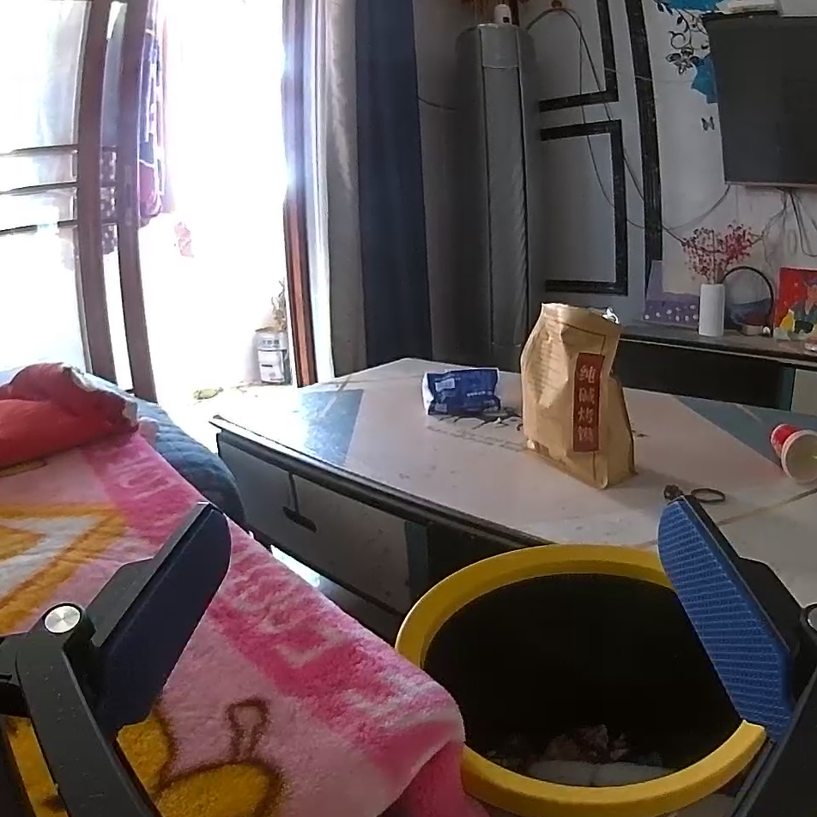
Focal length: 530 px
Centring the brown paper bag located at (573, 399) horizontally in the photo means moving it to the left.
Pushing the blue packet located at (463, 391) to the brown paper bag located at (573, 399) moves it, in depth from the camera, closer
